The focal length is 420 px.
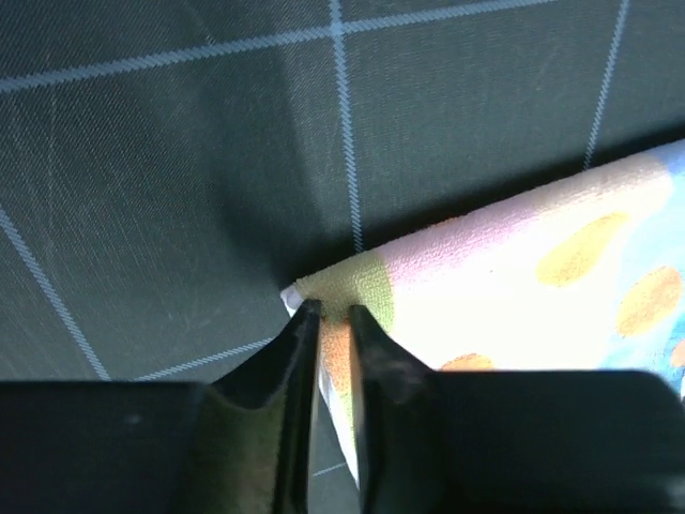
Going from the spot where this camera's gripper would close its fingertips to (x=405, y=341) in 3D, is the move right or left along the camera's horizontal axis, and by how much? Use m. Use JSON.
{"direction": "right", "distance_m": 0.029}

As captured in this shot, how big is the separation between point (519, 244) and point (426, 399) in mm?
144

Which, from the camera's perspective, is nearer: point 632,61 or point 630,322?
point 632,61

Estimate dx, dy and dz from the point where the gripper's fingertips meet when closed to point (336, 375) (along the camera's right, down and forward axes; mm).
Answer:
(1, 27, 15)

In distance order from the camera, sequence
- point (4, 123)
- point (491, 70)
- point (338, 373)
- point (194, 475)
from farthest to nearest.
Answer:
point (338, 373), point (491, 70), point (4, 123), point (194, 475)

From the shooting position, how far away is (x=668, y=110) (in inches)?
6.91

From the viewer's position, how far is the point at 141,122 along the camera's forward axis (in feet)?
0.384

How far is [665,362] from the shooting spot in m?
0.280

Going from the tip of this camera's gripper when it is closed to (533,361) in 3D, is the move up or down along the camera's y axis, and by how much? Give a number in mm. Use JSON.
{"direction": "down", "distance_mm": 38}

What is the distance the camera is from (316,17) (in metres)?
0.117

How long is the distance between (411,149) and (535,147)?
0.054 m

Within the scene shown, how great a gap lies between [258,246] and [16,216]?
0.071 meters

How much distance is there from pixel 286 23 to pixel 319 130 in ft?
0.103

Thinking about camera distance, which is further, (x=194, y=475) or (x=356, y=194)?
(x=356, y=194)

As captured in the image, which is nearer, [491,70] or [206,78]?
[206,78]

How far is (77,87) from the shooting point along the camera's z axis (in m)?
0.108

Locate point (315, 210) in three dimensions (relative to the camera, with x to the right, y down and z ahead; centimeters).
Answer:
(-1.0, -1.7, 14.8)

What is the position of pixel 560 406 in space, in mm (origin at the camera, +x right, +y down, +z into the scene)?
(17, 12, 33)

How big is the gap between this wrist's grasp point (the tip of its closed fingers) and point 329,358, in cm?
2.2

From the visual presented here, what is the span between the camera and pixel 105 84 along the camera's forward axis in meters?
0.110

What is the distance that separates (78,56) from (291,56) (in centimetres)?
5.5

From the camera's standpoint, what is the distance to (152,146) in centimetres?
12.1

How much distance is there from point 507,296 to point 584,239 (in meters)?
0.041

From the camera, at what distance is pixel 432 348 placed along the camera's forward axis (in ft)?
0.624

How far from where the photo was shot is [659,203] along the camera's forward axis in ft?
0.599

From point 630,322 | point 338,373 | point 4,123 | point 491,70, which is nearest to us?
point 4,123

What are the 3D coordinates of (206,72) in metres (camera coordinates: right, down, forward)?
(-0.038, -0.052, 0.116)
